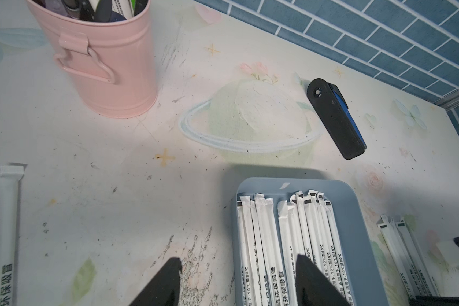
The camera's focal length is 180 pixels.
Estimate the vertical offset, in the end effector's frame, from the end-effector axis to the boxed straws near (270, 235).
down 9.8 cm
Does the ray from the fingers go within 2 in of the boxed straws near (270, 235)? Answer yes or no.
no
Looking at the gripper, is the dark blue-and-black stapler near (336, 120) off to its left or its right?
right
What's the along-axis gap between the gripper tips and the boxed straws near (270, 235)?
~9.8 cm
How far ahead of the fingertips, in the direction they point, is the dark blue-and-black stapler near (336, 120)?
~27.1 cm
